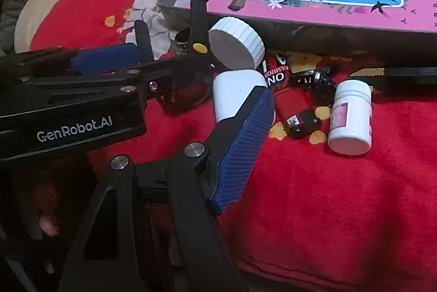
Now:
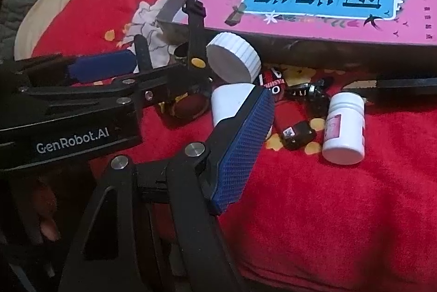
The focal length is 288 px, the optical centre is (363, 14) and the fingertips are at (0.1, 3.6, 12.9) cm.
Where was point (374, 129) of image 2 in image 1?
[381, 118]
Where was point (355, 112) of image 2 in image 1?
[362, 101]
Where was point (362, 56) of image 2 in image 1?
[369, 43]
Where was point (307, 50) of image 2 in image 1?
[312, 36]
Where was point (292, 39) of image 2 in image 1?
[297, 25]
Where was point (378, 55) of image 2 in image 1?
[385, 42]
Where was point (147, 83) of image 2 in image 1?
[152, 74]
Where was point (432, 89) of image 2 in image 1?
out of view
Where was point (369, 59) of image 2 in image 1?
[377, 46]
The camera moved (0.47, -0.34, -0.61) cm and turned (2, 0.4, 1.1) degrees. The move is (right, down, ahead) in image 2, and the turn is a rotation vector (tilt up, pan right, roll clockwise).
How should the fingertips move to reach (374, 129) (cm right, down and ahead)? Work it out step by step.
In image 1: (381, 118)
Lens distortion: small
With the camera's turn undone = (381, 118) rotated by (-2, -0.4, -1.1) degrees = (381, 129)
Disparity in x = 381 − 374 = 7 px, too small to triangulate
Estimated depth ≈ 19.5 cm
Right of the camera ≈ 0.8 cm
Down from the camera ≈ 8.2 cm
From the fingertips = (right, down, depth) − fingertips = (0.8, 8.2, 19.5) − (0.1, 3.6, 12.9) = (0.7, 4.6, 6.6) cm
Is that point where the fingertips would close? no
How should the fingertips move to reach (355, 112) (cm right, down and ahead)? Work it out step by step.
In image 1: (362, 101)
Lens distortion: small
With the camera's turn undone = (362, 101) rotated by (-2, -0.4, -1.1) degrees = (362, 112)
Disparity in x = 362 − 355 = 7 px, too small to triangulate
Estimated depth ≈ 18.7 cm
Right of the camera ≈ -0.5 cm
Down from the camera ≈ 6.7 cm
From the fingertips = (right, down, depth) − fingertips = (-0.5, 6.7, 18.7) − (0.1, 3.6, 12.9) = (-0.6, 3.1, 5.8) cm
Is that point where the fingertips would close? no
